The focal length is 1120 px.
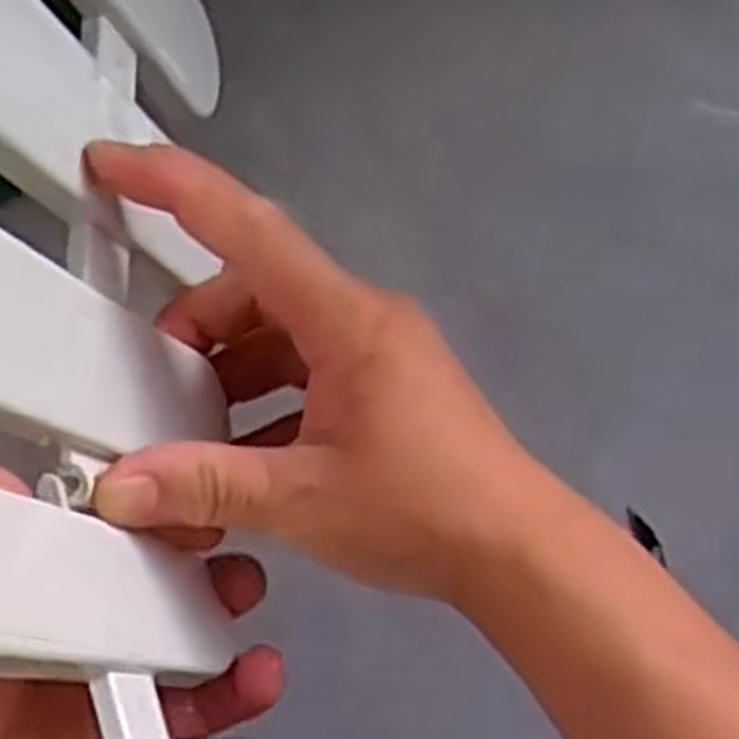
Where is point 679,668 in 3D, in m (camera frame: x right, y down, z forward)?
(0.072, 0.069, 0.251)

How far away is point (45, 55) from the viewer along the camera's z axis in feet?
0.88

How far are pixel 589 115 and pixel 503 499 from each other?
0.703ft

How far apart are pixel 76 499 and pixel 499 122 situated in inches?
9.65

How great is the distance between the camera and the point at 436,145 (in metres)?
0.44

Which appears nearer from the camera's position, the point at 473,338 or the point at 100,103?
the point at 100,103

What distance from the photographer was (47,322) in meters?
0.26

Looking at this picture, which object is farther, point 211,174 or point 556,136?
point 556,136

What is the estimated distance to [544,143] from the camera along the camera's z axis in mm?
436

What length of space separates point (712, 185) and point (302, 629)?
237mm

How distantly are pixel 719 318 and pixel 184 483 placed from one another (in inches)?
9.26

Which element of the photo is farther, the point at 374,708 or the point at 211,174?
the point at 374,708

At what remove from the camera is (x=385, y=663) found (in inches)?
17.71

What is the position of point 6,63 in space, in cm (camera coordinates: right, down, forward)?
(-7.8, -6.5, 25.8)

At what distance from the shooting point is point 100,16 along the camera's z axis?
296mm

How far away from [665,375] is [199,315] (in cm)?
18.9

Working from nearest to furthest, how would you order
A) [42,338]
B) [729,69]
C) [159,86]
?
[42,338] → [159,86] → [729,69]

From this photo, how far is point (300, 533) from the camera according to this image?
0.886 ft

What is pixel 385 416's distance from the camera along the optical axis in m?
0.27

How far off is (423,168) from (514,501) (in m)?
0.21

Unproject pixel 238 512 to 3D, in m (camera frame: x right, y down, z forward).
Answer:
(-0.032, 0.035, 0.271)

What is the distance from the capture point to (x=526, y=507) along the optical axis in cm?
26.8

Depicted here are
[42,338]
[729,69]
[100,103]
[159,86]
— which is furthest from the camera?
[729,69]
